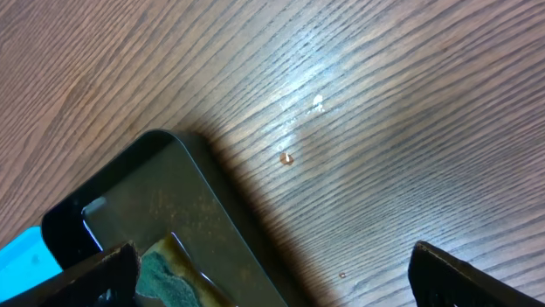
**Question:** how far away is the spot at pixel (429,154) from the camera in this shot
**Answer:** 20 cm.

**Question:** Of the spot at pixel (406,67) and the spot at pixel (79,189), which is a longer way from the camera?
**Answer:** The spot at pixel (79,189).

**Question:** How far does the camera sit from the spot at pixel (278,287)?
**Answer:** 22 cm.

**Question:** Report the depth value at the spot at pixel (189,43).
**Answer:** 23 cm.

